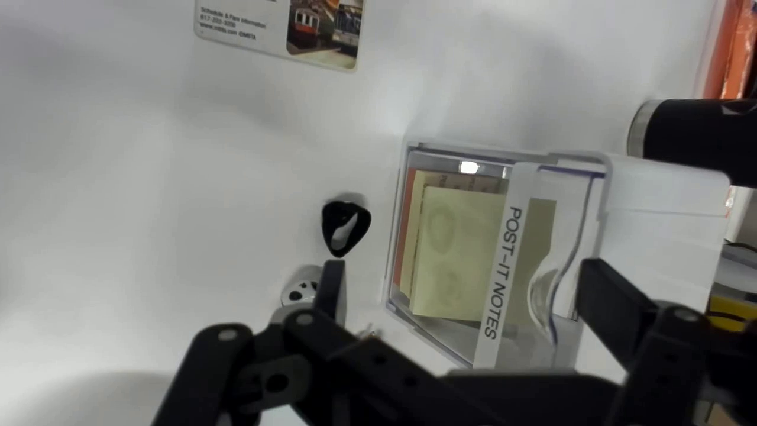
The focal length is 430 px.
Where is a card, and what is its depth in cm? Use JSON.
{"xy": [300, 30], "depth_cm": 22.0}
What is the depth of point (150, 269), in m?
0.210
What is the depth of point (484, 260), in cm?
20.4
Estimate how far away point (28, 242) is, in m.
0.183
